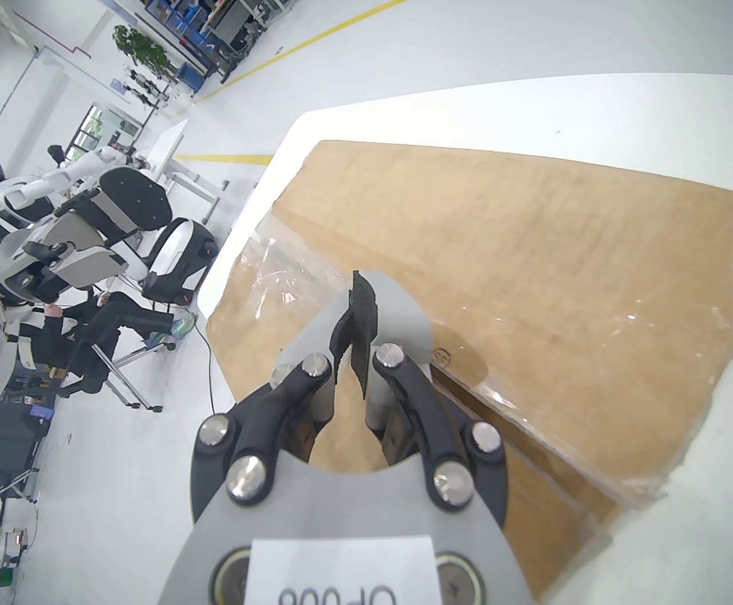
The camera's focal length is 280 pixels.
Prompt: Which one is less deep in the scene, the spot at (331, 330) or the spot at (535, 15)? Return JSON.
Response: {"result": "spot at (331, 330)"}

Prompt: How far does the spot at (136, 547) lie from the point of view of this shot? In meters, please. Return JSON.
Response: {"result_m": 1.60}

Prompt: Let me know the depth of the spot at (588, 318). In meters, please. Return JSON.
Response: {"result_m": 0.10}

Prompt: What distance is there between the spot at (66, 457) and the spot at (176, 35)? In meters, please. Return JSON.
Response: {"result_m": 5.95}

